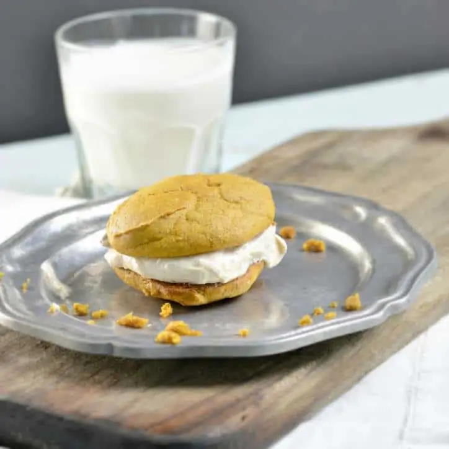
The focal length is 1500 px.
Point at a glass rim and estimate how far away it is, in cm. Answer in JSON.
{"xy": [142, 13], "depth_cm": 77.1}
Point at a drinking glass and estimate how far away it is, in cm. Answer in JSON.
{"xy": [144, 93], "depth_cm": 70.3}
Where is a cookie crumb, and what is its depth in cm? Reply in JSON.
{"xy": [182, 328], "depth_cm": 52.9}
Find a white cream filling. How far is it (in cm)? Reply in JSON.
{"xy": [206, 261], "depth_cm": 55.5}
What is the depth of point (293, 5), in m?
0.922
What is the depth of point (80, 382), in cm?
51.9
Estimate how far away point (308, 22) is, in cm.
93.6
